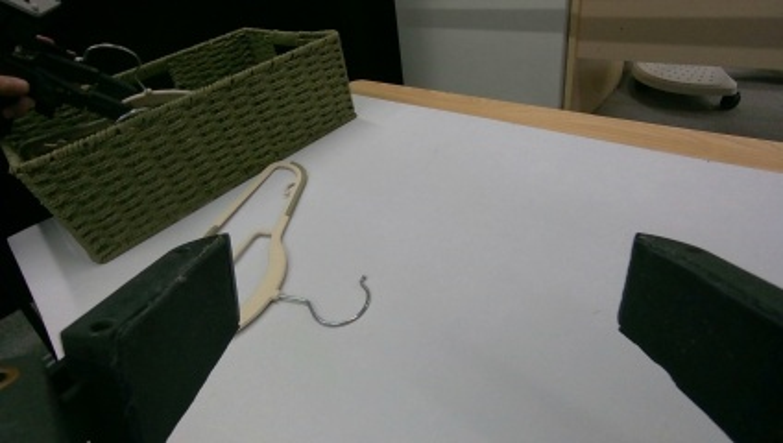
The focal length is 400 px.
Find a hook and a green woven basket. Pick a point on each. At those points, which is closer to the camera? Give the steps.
Hook: pixel (281, 298), depth ≈ 33.1 cm
Green woven basket: pixel (122, 179), depth ≈ 40.4 cm
Comparison: 33.1 < 40.4
Closer to the camera: hook
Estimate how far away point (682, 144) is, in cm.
42.9
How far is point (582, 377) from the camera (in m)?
0.236
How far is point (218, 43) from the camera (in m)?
0.658
